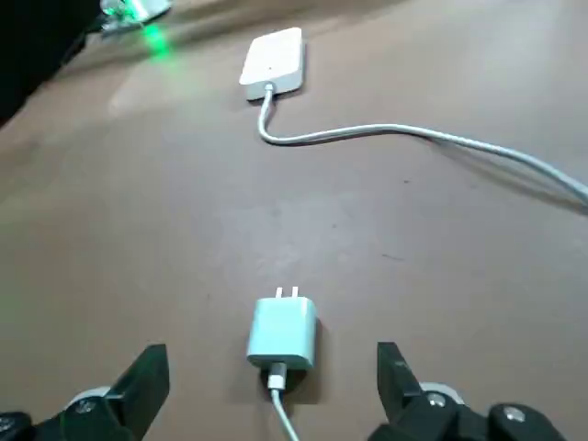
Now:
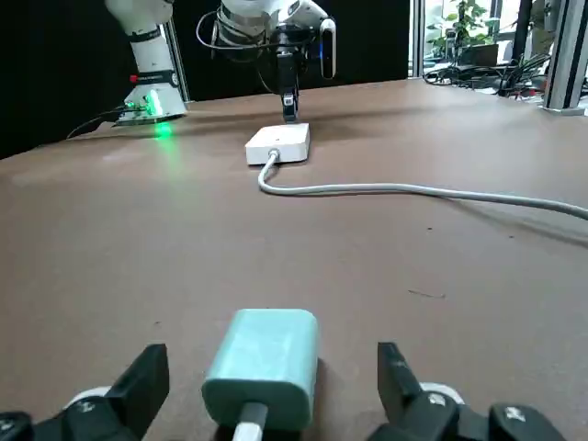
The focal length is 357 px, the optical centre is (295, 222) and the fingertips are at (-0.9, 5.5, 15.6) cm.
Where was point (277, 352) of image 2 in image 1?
[289, 335]
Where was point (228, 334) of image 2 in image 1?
[254, 322]
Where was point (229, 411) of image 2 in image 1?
[264, 365]
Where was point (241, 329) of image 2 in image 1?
[261, 316]
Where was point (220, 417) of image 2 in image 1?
[260, 367]
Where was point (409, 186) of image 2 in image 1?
[395, 126]
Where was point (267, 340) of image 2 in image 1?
[282, 325]
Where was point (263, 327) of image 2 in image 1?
[278, 315]
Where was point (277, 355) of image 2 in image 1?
[289, 337]
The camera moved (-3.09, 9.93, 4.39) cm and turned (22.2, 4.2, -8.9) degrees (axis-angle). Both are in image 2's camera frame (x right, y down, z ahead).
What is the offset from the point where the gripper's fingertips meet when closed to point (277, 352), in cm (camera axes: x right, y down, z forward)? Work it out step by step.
Same point in image 1: (289, 335)
Lens distortion: small
Without the rotation = (289, 335) rotated by (-22.2, -4.2, 8.9) degrees = (223, 514)
Parallax in y = 514 - 352 = 162 px
Pixels from centre = 514 - 222 = 292 px
Depth = (focal length * move down - pixels from centre * move ahead) / parallax = (357 * 9.93 - 292 * 4.39) / 162 = (3545.01 - 1281.88) / 162 = 2263.13 / 162 = 14.0 cm
Right of the camera = (x - centre x) * depth / focal length = (277 - 295) * 14.0 / 357 = -0.7 cm
Down from the camera = (y - centre y) * depth / focal length = (352 - 222) * 14.0 / 357 = 5.1 cm
Offset = (right, down, depth) - fingertips = (-0.7, 5.1, 14.0) - (-0.9, 5.5, 15.6) = (0.2, -0.4, -1.6) cm
If I closed now, would that point be between the fingertips? yes
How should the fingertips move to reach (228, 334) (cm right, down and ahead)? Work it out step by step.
Same point in image 1: (254, 322)
Lens distortion: small
Without the rotation = (254, 322) rotated by (-22.2, -4.2, 8.9) degrees = (184, 489)
Parallax in y = 489 - 334 = 155 px
Pixels from centre = 489 - 222 = 267 px
Depth = (focal length * move down - pixels from centre * move ahead) / parallax = (357 * 9.93 - 267 * 4.39) / 155 = (3545.01 - 1172.13) / 155 = 2372.88 / 155 = 15.3 cm
Right of the camera = (x - centre x) * depth / focal length = (228 - 295) * 15.3 / 357 = -2.9 cm
Down from the camera = (y - centre y) * depth / focal length = (334 - 222) * 15.3 / 357 = 4.8 cm
Offset = (right, down, depth) - fingertips = (-2.9, 4.8, 15.3) - (-0.9, 5.5, 15.6) = (-2.0, -0.7, -0.3) cm
If I closed now, would that point be between the fingertips? maybe
